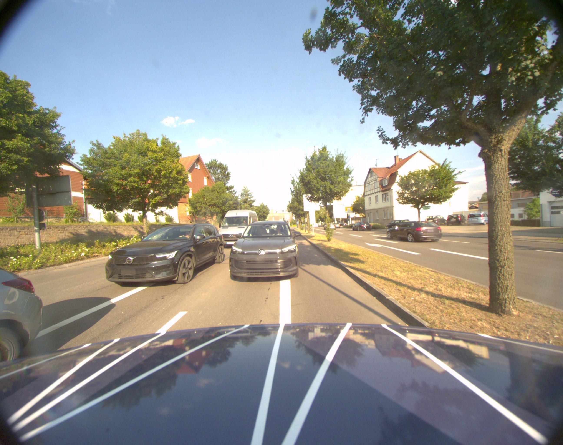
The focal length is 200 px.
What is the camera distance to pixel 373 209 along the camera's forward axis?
39749 mm

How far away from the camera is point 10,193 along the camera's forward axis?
772 centimetres

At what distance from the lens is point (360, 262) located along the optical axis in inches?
287

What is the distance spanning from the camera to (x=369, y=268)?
20.0 feet

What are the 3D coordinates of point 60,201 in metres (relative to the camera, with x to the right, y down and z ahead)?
(-10.45, -1.10, 9.30)

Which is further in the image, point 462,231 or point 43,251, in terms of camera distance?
point 462,231

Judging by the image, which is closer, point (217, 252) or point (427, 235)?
point (217, 252)

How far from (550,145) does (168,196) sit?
24.9 metres

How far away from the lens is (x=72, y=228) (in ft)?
55.9

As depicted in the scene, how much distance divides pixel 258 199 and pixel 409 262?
46396 millimetres

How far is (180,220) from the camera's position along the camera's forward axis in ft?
106

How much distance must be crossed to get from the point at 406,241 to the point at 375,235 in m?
5.59

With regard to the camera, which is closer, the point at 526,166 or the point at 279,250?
the point at 279,250

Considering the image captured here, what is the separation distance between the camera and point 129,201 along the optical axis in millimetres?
14069

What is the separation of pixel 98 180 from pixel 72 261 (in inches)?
347

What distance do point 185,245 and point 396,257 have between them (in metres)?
8.24

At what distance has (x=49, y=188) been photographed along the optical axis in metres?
9.30

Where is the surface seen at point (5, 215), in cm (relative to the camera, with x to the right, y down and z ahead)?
(-2227, -71, 1587)

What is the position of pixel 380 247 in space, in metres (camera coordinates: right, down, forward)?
(5.77, 1.34, 11.69)

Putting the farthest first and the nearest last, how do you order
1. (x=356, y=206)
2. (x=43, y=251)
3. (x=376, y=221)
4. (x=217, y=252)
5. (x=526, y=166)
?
(x=356, y=206) > (x=376, y=221) > (x=526, y=166) > (x=43, y=251) > (x=217, y=252)

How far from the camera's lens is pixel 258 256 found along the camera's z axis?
4.72m

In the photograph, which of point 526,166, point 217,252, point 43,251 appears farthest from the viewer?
point 526,166

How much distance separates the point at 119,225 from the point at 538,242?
34.3m
